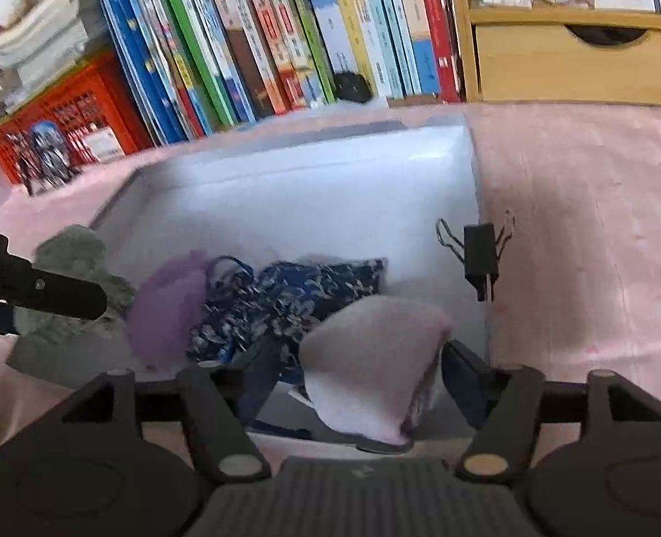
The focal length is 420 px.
Prompt: Based on this photo, what's the distance between the surface at x=136, y=154 and the surface at x=40, y=71?
Response: In the real scene, the surface at x=136, y=154 and the surface at x=40, y=71 are separated by 17.4 cm, point to point.

Prompt: The surface at x=420, y=528 from the surface at x=596, y=94, distance?
Response: As the crow flies, the surface at x=420, y=528 to the surface at x=596, y=94 is 36.8 cm.

Prompt: The surface at x=470, y=322 is how far from the surface at x=148, y=78?
Response: Straight-line distance, the surface at x=148, y=78 to the surface at x=470, y=322: 42.5 cm.

Prompt: What's the distance from my viewpoint to the surface at x=606, y=216?
Response: Along the camera's viewing axis, the surface at x=606, y=216 is 21.4 cm out.

Prompt: Check which of the surface at x=596, y=94 and the surface at x=420, y=528 is farther from the camera.
Response: Between the surface at x=420, y=528 and the surface at x=596, y=94, the one that lies farther from the camera is the surface at x=596, y=94.

Prompt: Report the depth value at the surface at x=136, y=154.
Response: The depth of the surface at x=136, y=154 is 46.0 cm.

